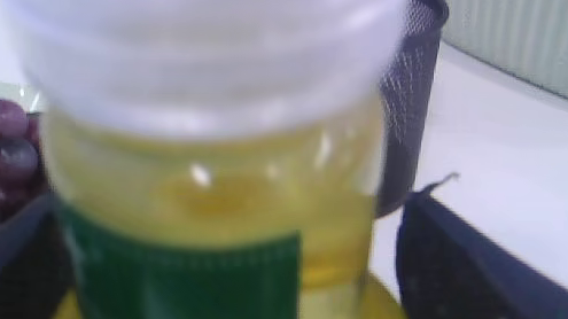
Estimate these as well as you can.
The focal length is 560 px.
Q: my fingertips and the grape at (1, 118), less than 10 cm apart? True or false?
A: False
